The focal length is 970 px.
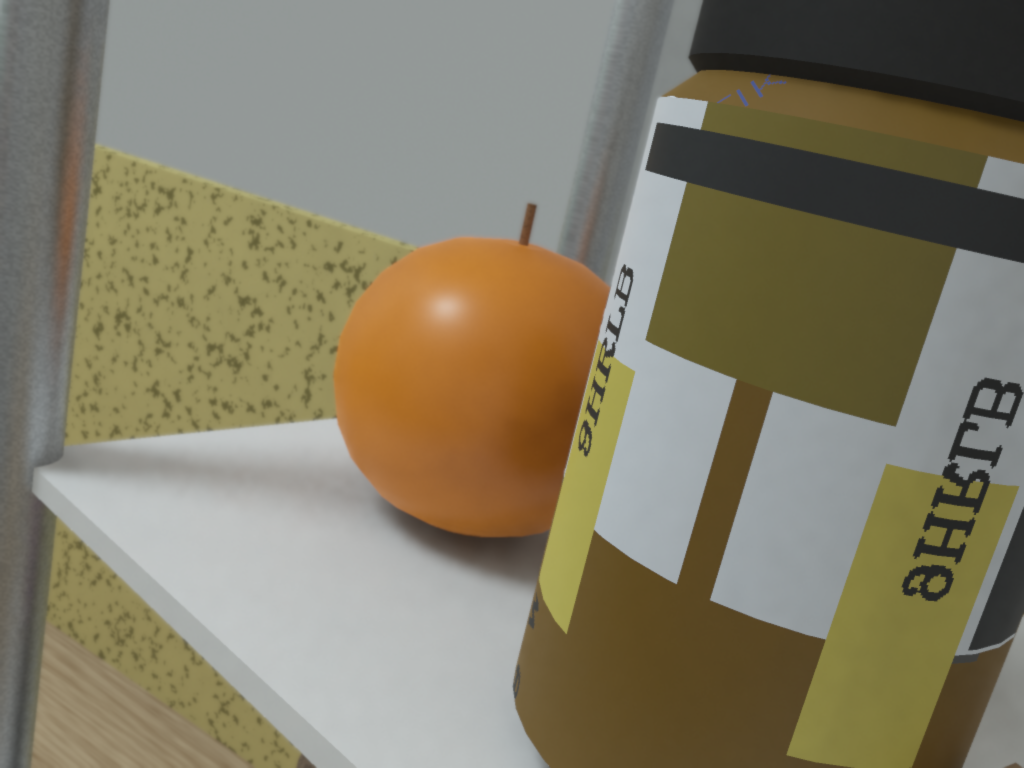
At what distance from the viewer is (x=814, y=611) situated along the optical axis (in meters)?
0.130

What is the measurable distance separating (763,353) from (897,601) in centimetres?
3.8

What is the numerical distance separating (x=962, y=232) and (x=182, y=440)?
8.32 inches

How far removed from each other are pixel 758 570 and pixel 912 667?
26 mm

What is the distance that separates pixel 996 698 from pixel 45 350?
0.235m

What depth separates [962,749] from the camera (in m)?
0.148

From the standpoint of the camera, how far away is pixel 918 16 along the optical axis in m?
0.116

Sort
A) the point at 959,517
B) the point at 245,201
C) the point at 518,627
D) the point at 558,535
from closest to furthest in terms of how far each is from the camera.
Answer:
the point at 959,517
the point at 558,535
the point at 518,627
the point at 245,201

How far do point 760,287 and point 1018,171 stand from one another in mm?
32

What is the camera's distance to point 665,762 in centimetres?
14.2

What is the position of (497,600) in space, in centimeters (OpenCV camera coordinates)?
(-0.3, 4.9, 21.9)

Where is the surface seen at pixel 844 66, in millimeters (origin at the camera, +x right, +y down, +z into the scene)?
(41, -39, 121)

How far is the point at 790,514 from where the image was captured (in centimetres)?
12.8

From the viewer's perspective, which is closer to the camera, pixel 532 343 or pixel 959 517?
pixel 959 517

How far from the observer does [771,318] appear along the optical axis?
126mm

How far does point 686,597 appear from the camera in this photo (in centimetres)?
13.7

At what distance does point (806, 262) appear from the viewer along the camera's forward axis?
123 mm

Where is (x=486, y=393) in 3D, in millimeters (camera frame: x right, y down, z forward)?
(-6, 2, 210)

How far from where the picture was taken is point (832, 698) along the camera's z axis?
133mm

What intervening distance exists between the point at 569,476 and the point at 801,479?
0.045 metres

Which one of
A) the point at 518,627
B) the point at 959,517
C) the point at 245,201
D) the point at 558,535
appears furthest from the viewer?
the point at 245,201

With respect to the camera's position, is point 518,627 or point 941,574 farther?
point 518,627
